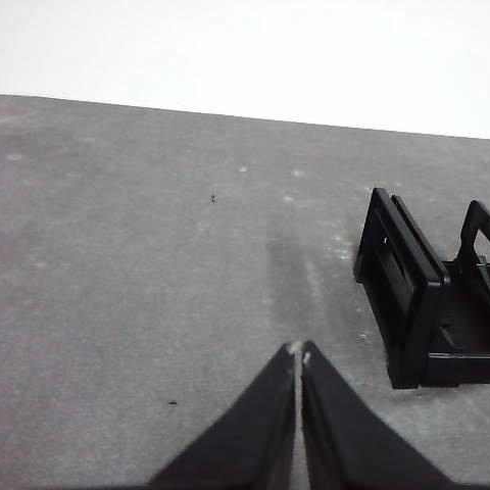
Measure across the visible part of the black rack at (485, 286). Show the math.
Real span ≈ 12.0 cm
Edge pixels: (485, 207), (485, 382)
Span in the image = 382 − 207 = 175 px
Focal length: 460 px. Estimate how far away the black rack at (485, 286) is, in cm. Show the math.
Distance = focal length × real span / span in the image = 460 × 12.0 / 175 = 31.5 cm
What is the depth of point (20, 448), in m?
0.221
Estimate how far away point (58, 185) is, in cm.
45.2
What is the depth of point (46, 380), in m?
0.256
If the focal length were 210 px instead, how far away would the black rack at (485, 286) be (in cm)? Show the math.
Distance = focal length × real span / span in the image = 210 × 12.0 / 175 = 14.4 cm
